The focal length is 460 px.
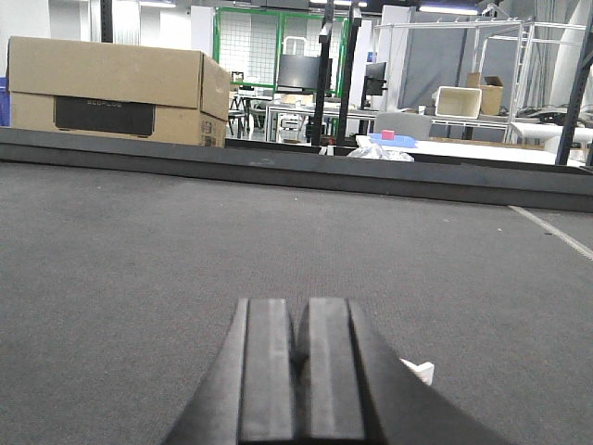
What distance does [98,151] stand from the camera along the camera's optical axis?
1085 millimetres

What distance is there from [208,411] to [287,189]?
3.185 ft

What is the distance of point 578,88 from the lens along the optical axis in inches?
64.15

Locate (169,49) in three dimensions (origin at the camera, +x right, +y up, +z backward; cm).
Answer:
(-28.7, 35.9, -104.7)

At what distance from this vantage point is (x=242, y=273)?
1.935ft

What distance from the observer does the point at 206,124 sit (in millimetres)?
1120

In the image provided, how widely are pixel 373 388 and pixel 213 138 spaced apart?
3.778ft

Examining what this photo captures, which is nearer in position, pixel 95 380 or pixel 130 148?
pixel 95 380

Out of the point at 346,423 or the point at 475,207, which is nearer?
the point at 346,423

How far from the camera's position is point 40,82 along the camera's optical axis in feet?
3.548

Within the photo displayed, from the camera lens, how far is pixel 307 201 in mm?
950

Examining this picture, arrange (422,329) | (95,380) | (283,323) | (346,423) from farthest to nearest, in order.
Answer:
(422,329), (95,380), (283,323), (346,423)

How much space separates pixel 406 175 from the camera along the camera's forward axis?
1034 millimetres

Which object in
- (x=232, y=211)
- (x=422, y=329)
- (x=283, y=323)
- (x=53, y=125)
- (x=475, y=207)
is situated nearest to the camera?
(x=283, y=323)

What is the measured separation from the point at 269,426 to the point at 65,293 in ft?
1.651

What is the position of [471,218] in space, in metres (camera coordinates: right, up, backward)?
(0.347, -0.022, -0.912)

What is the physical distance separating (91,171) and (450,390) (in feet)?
3.089

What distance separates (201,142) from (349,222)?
0.464 m

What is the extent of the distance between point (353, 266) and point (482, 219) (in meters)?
0.404

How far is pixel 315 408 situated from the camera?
0.078 m

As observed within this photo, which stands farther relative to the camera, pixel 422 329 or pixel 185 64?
pixel 185 64

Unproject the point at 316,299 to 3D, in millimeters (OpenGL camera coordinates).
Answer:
(5, -22, -107)

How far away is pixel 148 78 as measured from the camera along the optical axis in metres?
1.060
